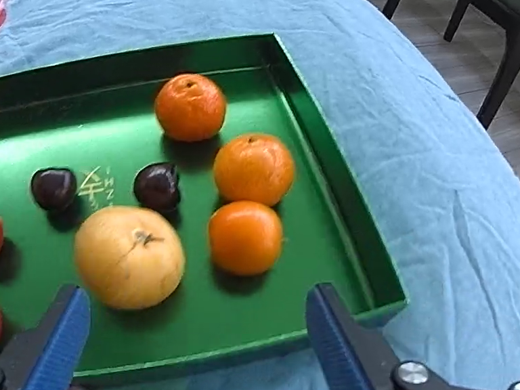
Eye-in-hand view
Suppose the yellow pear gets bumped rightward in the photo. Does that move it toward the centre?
yes

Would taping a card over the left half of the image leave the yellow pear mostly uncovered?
no

